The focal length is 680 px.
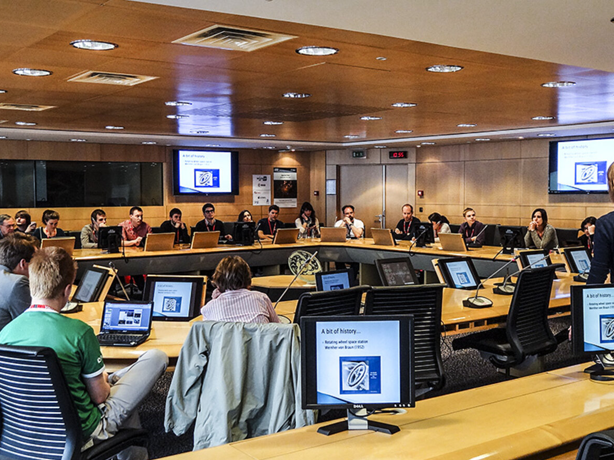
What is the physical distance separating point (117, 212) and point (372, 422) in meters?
12.9

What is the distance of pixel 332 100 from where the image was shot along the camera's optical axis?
297 inches

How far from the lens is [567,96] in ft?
23.5

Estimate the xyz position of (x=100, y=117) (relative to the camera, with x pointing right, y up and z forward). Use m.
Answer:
(-2.79, 1.52, 9.18)

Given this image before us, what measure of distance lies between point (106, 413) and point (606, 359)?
7.38 ft

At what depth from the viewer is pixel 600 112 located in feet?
28.8

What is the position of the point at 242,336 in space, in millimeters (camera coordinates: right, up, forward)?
(-292, -488, 3073)

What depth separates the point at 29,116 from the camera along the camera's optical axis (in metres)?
9.11

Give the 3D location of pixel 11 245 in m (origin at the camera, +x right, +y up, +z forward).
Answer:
(-1.75, -0.09, 4.02)

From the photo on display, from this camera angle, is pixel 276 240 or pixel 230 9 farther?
pixel 276 240

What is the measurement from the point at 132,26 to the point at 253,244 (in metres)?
6.41

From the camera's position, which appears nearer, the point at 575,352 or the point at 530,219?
the point at 575,352

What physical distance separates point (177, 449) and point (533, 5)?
10.6ft

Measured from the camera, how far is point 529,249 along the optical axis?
7224 millimetres

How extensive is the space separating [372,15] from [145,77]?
2966 mm

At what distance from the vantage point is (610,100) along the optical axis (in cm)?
761

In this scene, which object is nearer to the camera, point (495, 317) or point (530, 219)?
point (495, 317)

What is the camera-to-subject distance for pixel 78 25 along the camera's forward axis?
12.9 feet

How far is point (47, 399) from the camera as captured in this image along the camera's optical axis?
2.76 meters

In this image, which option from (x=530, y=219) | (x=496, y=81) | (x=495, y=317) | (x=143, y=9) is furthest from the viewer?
(x=530, y=219)

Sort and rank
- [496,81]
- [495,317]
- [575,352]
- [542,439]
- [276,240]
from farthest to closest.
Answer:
[276,240] → [496,81] → [495,317] → [575,352] → [542,439]

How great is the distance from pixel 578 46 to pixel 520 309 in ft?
5.81

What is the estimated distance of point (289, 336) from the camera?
3.06 m
